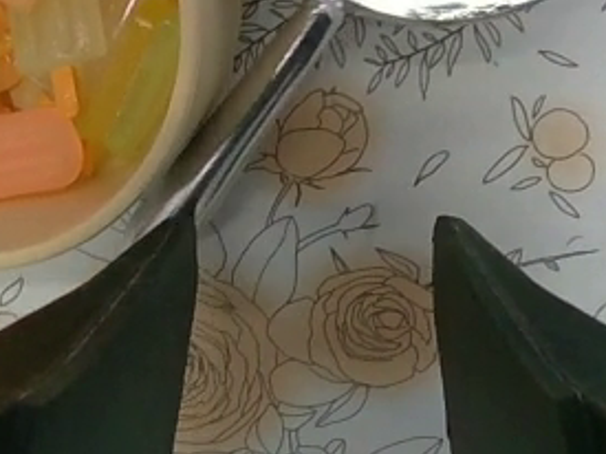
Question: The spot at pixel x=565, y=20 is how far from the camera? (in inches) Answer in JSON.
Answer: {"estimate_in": 5.9}

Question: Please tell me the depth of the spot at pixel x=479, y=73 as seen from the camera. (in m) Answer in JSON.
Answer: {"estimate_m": 0.156}

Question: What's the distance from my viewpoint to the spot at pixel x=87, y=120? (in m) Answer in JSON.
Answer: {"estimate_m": 0.148}

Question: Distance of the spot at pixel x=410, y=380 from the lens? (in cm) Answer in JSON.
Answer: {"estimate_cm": 17.8}

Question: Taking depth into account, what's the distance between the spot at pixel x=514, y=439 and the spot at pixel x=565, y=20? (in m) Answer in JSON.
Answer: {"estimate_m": 0.087}

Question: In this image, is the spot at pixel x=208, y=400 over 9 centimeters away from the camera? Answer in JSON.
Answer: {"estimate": true}

